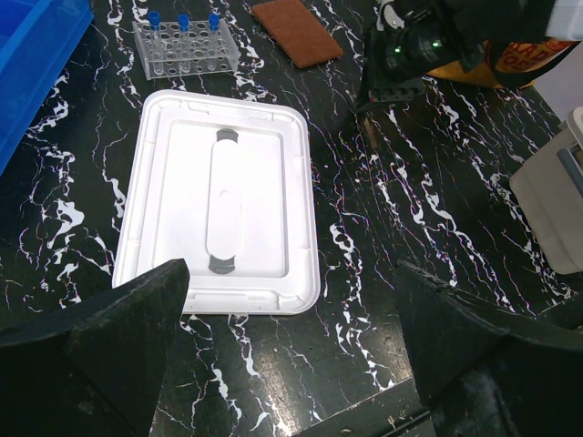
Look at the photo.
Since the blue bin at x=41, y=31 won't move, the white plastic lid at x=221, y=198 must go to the left in the image to meet it.
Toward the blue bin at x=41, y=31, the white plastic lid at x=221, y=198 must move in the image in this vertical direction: up.
